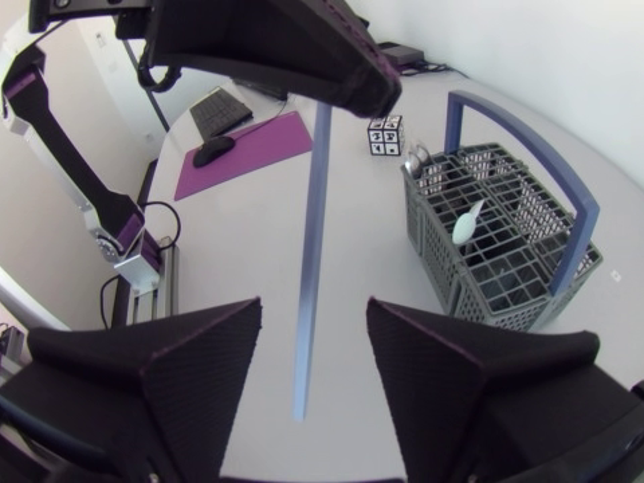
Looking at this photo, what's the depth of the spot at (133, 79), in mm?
roughly 2047 millimeters
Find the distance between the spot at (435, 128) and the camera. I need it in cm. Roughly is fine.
roughly 61 centimeters
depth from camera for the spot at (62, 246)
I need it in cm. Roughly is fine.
roughly 124 centimeters
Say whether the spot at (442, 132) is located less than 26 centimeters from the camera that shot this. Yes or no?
no
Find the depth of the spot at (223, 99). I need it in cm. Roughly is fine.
roughly 102 centimeters
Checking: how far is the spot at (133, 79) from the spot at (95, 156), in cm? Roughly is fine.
roughly 86 centimeters
